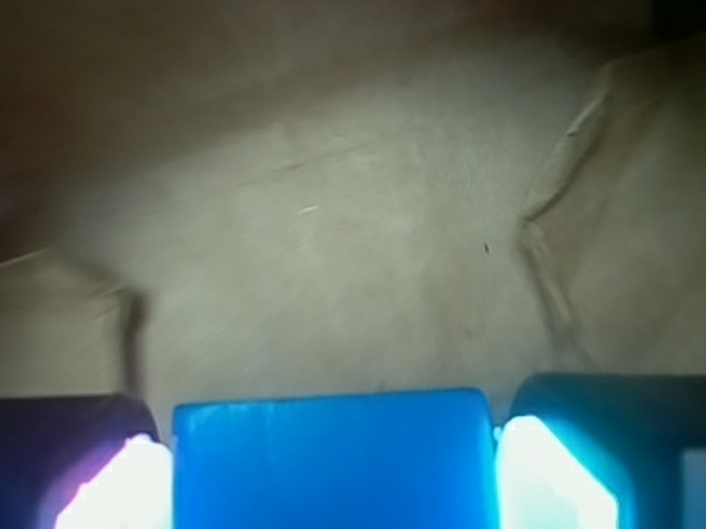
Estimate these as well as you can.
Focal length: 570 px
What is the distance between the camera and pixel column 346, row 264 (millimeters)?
It's about 141 millimeters away.
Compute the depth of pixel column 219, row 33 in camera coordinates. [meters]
I'd say 0.127 meters.
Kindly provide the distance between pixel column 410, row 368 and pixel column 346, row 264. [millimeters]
Roughly 29 millimeters.
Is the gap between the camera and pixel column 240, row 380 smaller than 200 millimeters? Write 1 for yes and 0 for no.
1
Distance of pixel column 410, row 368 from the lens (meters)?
I'd say 0.138 meters.
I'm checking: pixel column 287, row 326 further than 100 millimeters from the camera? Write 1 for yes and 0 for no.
1
